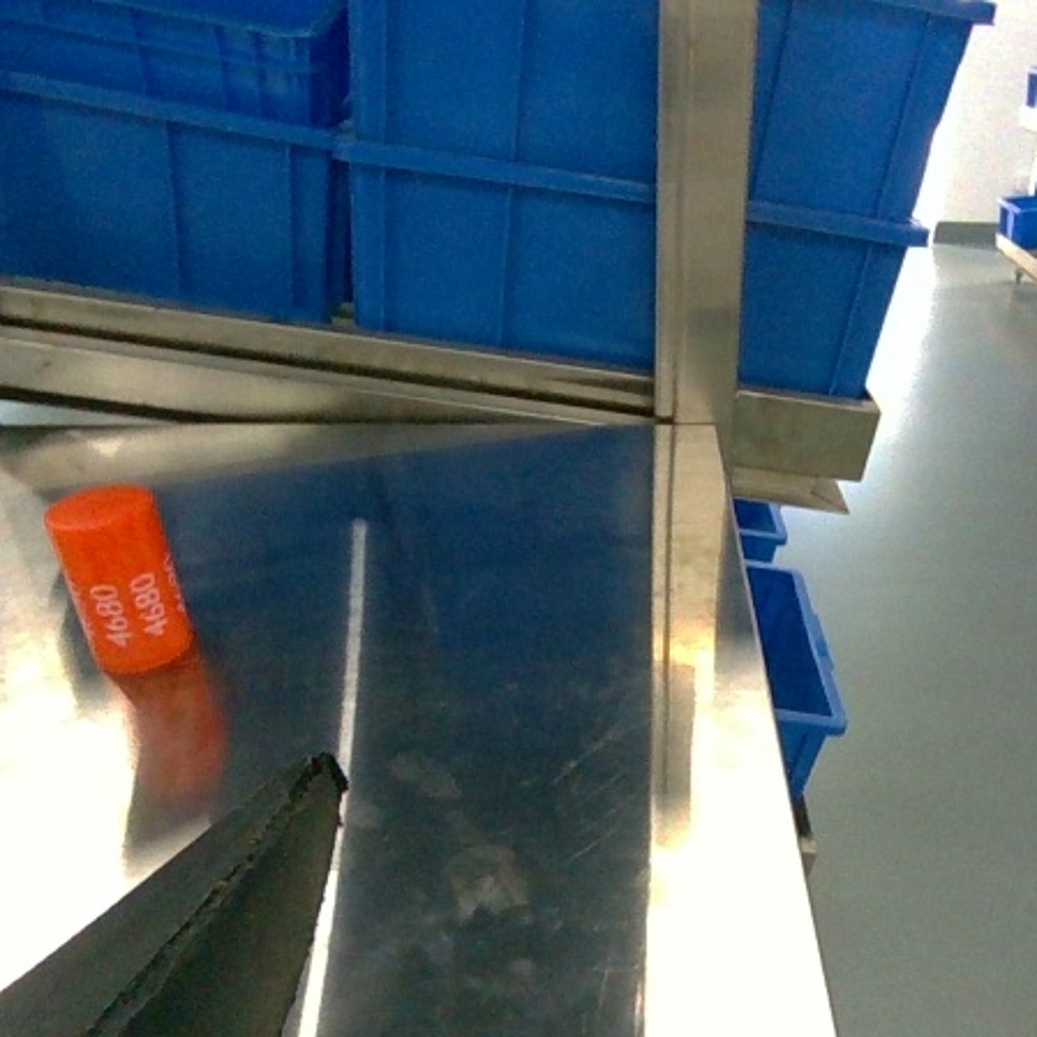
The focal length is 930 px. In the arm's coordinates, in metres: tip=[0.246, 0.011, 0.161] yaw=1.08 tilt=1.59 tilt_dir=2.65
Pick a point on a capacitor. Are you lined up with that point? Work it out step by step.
Capacitor: pixel (121, 583)
Going straight down, the gripper lands: below the picture
Gap right in the picture: about -0.247 m
Gap up in the picture: about 0.300 m
Picture right, in the arm's axes = (cos(yaw), sin(yaw)) = (cos(1.08), sin(1.08)) = (0.471, 0.882)
Picture up, in the arm's axes = (-sin(yaw), cos(yaw)) = (-0.882, 0.471)
Move = gap right * picture right + gap up * picture up = -0.247 * (0.471, 0.882) + 0.300 * (-0.882, 0.471) = (-0.381, -0.077) m
Target = tip + move = (0.246, 0.011) + (-0.381, -0.077) = (-0.135, -0.066) m
Length of the move = sqrt((-0.381)^2 + (-0.077)^2) = 0.389 m
Lined up (within 0.02 m)? 0.389 >= 0.02, so no
